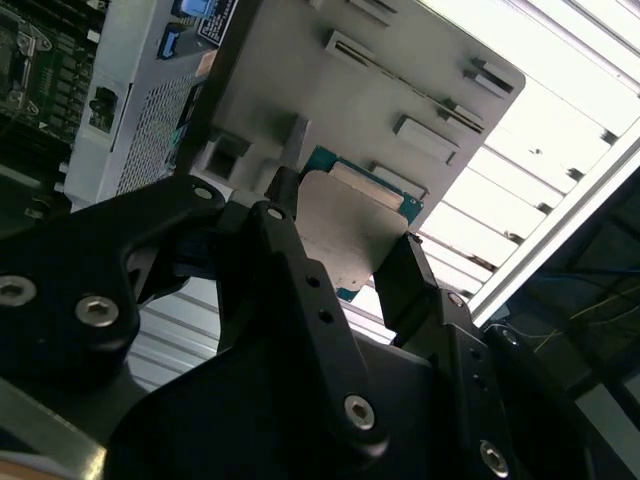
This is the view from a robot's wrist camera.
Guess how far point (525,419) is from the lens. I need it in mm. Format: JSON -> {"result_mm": 94}
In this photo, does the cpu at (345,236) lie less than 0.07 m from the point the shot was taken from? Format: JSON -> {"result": false}
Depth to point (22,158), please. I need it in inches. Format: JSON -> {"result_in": 14}
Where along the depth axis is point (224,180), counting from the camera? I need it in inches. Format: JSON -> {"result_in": 13}
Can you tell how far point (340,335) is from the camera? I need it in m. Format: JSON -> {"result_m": 0.07}
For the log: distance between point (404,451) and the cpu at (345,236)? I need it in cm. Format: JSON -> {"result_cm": 9}
